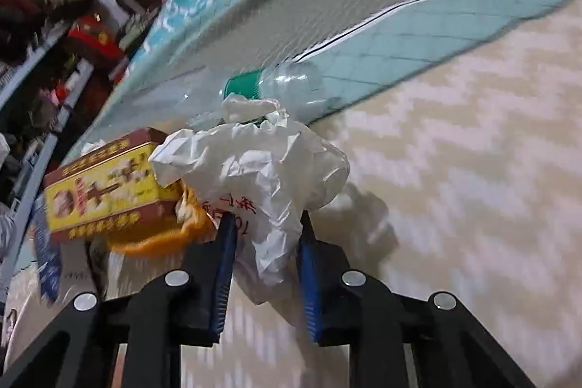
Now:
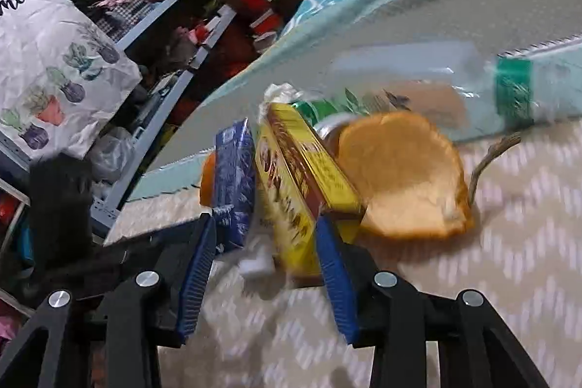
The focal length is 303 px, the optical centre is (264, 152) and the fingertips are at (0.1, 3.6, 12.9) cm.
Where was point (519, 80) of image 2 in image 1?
[249, 91]
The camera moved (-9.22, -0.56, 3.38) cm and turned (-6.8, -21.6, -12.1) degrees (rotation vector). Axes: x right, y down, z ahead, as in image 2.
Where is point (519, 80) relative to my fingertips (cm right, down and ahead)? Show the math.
In image 1: (249, 91)
Lens distortion: too large to triangulate
Depth by eye ≈ 12.7 cm
Right of the camera ≈ 15.1 cm
Down from the camera ≈ -4.2 cm
Offset = (right, down, depth) - fingertips = (15.1, -4.2, 12.7) - (0.1, 3.6, 12.9) = (15.0, -7.8, -0.2) cm
Between the fingers? no
